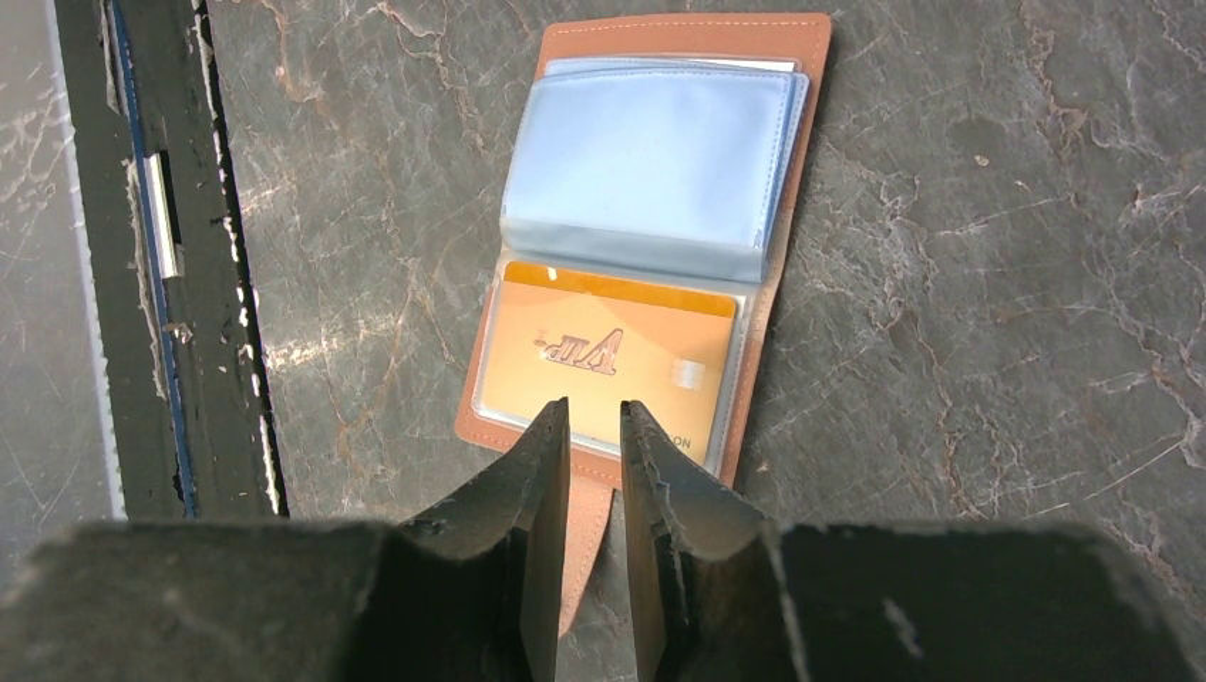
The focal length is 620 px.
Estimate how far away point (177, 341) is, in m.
0.32
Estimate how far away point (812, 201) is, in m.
0.19
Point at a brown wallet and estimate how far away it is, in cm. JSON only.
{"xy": [738, 36], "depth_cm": 19.1}
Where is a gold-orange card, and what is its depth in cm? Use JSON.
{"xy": [600, 340], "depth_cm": 20.5}
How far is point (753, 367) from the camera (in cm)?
18.9
